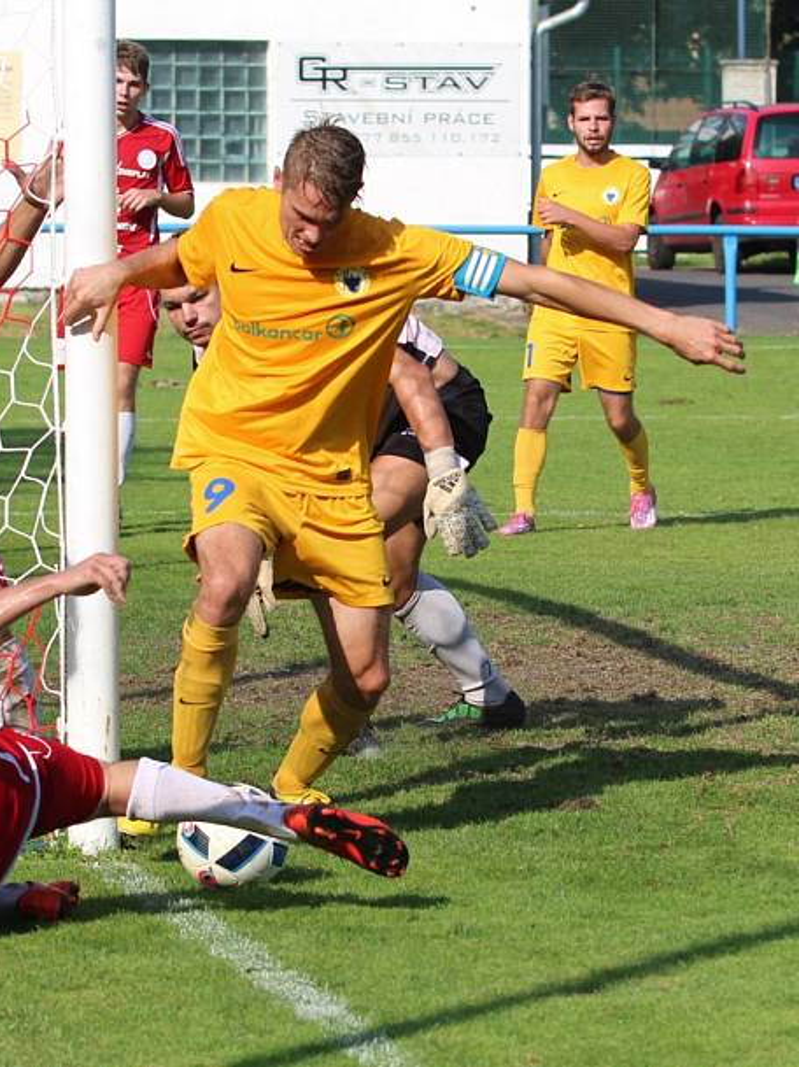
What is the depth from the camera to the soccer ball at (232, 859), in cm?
1059.4
